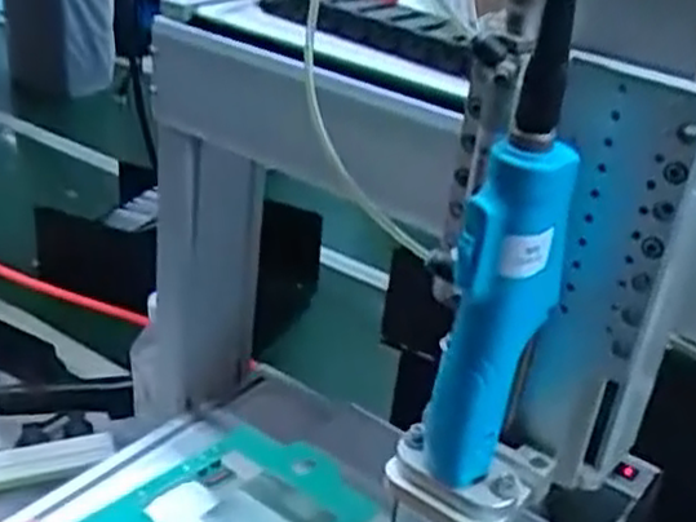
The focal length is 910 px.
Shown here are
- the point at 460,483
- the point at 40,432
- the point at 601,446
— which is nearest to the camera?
the point at 460,483

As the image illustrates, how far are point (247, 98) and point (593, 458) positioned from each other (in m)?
0.368

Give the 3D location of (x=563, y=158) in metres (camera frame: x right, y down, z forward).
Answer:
(0.084, -0.040, 0.360)

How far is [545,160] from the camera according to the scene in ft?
1.169

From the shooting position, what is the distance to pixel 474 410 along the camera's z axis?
0.415 metres

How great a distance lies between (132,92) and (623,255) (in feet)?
5.756

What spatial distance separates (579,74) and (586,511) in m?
0.302

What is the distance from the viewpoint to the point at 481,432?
41.8 centimetres

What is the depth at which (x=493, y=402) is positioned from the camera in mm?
414

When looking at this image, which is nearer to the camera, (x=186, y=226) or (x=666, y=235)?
(x=666, y=235)

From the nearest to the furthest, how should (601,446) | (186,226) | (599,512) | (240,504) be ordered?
1. (601,446)
2. (599,512)
3. (240,504)
4. (186,226)

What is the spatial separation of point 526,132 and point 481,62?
1.57 inches

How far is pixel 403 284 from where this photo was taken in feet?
3.048

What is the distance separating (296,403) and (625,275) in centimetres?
46.9

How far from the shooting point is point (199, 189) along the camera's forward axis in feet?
2.427

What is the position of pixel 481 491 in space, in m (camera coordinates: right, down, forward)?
(0.063, 0.109, 0.435)

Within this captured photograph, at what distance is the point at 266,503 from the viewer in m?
0.718

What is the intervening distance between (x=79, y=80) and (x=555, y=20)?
1772mm

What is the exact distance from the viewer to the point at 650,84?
376 millimetres

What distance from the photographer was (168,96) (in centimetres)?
69.9

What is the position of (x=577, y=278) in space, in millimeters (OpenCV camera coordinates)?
(105, 8, 423)

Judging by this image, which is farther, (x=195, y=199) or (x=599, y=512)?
(x=195, y=199)

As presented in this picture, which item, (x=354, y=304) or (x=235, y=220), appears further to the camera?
(x=354, y=304)
